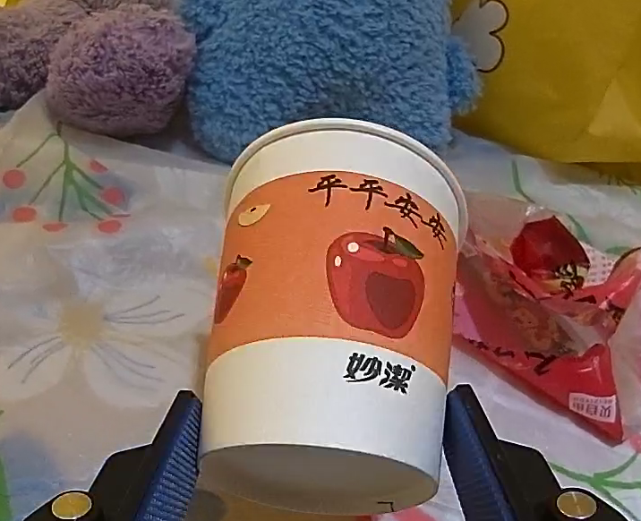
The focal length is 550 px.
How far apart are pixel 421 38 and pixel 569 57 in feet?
0.361

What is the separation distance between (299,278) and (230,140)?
0.205 metres

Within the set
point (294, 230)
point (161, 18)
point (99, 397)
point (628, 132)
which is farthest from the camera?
point (628, 132)

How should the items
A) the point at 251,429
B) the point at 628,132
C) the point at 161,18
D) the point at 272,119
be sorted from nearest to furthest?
the point at 251,429 → the point at 161,18 → the point at 272,119 → the point at 628,132

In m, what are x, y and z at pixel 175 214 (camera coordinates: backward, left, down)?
(-0.257, 0.070, -0.022)

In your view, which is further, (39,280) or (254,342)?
(39,280)

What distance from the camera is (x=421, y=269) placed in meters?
0.118

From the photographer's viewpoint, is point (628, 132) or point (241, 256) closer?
point (241, 256)

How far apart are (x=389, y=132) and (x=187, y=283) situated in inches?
5.14

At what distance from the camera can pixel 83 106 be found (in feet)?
0.890

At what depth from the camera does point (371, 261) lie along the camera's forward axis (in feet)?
0.370

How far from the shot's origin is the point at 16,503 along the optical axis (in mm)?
135

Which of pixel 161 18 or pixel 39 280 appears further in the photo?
pixel 161 18

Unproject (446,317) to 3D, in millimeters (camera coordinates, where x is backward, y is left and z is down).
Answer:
(-121, -28, 13)

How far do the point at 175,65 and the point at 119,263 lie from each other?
114 mm

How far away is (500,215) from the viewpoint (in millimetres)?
246

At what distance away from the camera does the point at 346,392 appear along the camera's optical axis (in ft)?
0.319

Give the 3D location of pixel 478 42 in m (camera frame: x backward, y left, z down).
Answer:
(-0.362, -0.114, -0.158)

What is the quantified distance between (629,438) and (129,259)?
9.47 inches

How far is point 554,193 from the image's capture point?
0.373 m

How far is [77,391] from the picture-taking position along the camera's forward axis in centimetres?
17.7

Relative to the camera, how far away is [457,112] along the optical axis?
1.148 feet

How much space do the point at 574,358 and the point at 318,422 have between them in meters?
0.154
